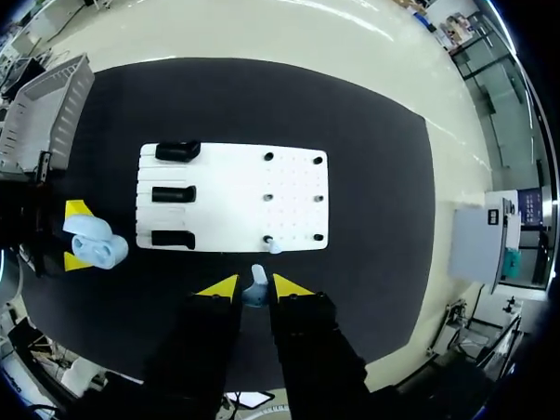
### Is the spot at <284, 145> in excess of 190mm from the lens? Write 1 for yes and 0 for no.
1

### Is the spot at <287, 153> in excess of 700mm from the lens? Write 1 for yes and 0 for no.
0

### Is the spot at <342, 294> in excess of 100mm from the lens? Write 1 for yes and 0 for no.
1

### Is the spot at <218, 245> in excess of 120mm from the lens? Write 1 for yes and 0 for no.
1

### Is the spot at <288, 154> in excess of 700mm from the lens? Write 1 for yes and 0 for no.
0

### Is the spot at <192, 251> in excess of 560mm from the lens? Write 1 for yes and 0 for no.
0

